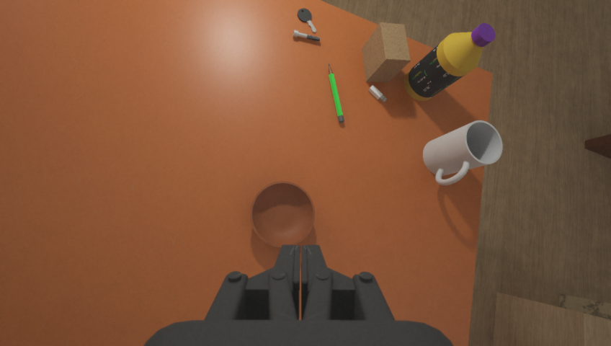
Operator: Work out how much the end effector should move sideways and vertically to point at the box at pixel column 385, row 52. Reply in plain English.
Robot: 13.9 cm right and 15.5 cm up in the gripper's own frame.
Operator: So is the bowl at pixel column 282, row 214 left of the fingers, or right of them? Reply in plain English.
Robot: Easy: left.
Operator: How much do the fingers need to go left or right to get in line with the mug? Reply in plain English.
Robot: Estimate: 25.0 cm right.
